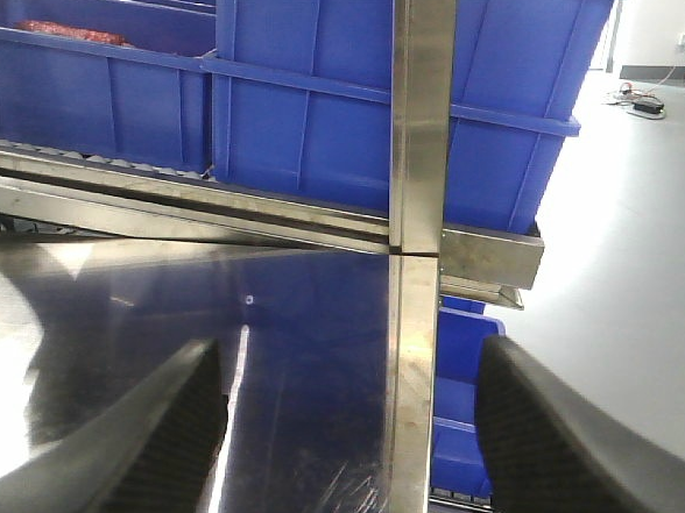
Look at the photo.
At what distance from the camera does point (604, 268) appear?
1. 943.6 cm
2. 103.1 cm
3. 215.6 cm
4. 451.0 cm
3
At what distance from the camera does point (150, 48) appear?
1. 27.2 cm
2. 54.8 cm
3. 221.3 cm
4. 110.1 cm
4
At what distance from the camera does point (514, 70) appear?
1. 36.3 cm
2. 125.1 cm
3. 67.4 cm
3
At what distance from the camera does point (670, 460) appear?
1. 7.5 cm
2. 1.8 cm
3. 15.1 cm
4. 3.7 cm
1
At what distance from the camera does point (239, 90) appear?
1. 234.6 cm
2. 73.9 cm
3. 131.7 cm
2
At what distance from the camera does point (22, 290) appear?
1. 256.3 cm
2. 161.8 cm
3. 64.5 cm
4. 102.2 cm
3
